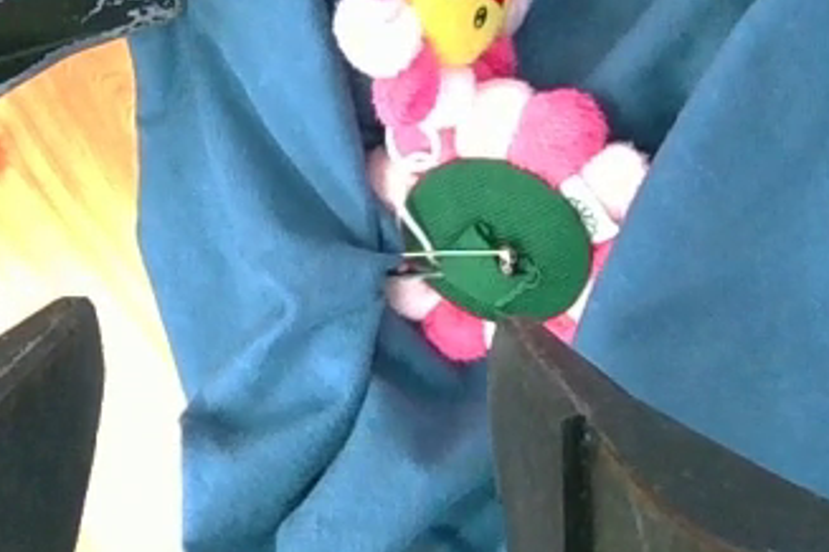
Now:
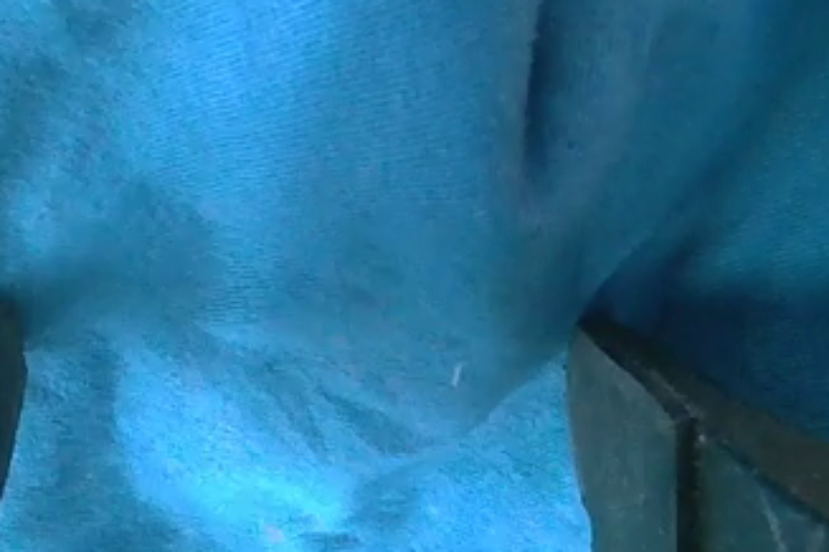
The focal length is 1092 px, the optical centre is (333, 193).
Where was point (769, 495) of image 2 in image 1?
on the gripper
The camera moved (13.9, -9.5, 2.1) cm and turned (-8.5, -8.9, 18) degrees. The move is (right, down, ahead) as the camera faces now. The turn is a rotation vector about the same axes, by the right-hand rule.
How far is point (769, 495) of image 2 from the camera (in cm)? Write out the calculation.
Match in image 1: it moves with the camera, so can't triangulate
Depth by eye ≈ 8.0 cm
